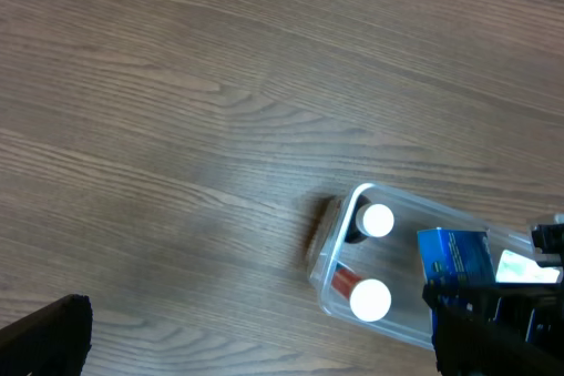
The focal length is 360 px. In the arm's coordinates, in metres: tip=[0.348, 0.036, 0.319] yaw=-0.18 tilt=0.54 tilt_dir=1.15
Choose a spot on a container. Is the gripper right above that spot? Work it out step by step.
Container: pixel (385, 257)
Going straight down, the gripper lands at: (220, 235)
Offset right in the picture ~ 0.201 m
Offset up in the picture ~ -0.025 m
Picture right, in the arm's axes = (cos(yaw), sin(yaw)) = (cos(-0.18), sin(-0.18)) = (0.984, -0.179)
Picture up, in the arm's axes = (-sin(yaw), cos(yaw)) = (0.179, 0.984)
Move = offset right * picture right + offset up * picture up = 0.201 * (0.984, -0.179) + (-0.025) * (0.179, 0.984) = (0.193, -0.061) m
New position = tip + move = (0.348, 0.036) + (0.193, -0.061) = (0.541, -0.025) m
Distance to move = sqrt(0.193**2 + (-0.061)**2) = 0.202 m
Lined up (within 0.02 m)? 0.202 >= 0.02, so no
